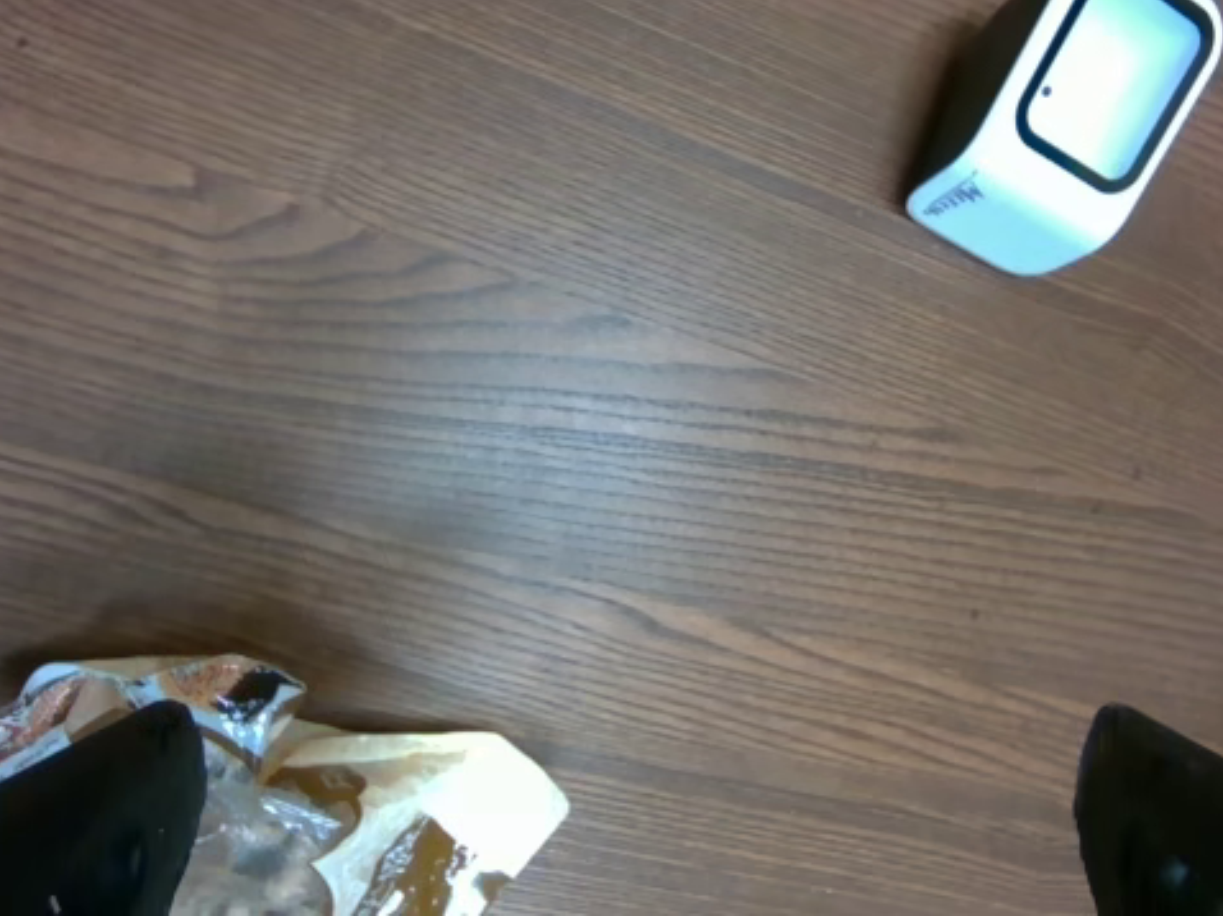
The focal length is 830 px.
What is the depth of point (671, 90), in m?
0.388
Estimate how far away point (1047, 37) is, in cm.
35.7
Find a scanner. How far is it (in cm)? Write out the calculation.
Position in the image: (1068, 124)
Opposite edges: (967, 54), (1157, 166)
Size in pixels = √((1157 - 967)² + (166 - 54)²) = 221 px
Real size ≈ 10.5 cm
Depth = focal length · real size / size in pixels = 830 · 10.5 / 221 = 39.4 cm
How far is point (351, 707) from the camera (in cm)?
34.3
